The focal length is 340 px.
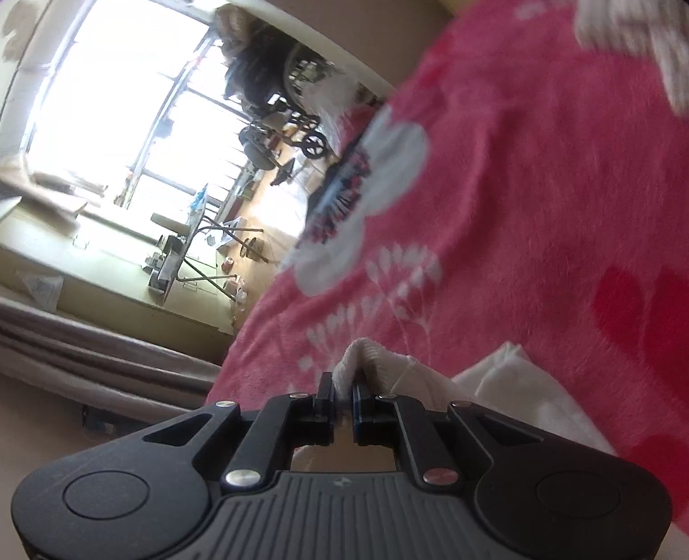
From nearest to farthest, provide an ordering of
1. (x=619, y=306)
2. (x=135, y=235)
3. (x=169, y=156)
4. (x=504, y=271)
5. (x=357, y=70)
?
(x=619, y=306), (x=504, y=271), (x=357, y=70), (x=135, y=235), (x=169, y=156)

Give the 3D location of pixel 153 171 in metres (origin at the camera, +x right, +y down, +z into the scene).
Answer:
(-1.610, -0.947, 2.464)

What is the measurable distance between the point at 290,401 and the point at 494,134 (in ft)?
0.684

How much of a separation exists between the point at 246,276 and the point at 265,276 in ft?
0.942

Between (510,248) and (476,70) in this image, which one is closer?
(510,248)

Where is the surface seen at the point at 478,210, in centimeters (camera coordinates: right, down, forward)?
(8.1, -4.3, 19.3)

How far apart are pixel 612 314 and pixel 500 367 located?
0.059 meters

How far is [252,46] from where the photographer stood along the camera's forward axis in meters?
1.250

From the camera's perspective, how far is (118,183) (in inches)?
90.99

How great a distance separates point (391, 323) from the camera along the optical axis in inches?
8.54

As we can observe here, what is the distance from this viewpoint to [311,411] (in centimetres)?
9.2

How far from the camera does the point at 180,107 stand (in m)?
2.285

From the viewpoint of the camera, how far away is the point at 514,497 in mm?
47

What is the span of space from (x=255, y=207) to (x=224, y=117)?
86.2 cm

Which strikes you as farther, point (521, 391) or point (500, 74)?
point (500, 74)

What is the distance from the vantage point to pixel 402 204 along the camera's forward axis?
25.1cm

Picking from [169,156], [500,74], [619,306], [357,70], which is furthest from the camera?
[169,156]

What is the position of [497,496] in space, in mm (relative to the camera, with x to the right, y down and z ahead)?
(28, 39, 48)

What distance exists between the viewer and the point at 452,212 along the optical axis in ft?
0.683

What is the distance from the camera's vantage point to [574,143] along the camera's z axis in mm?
151

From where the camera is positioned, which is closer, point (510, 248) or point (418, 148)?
point (510, 248)

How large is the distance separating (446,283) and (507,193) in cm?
6.6

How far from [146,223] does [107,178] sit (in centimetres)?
59.8
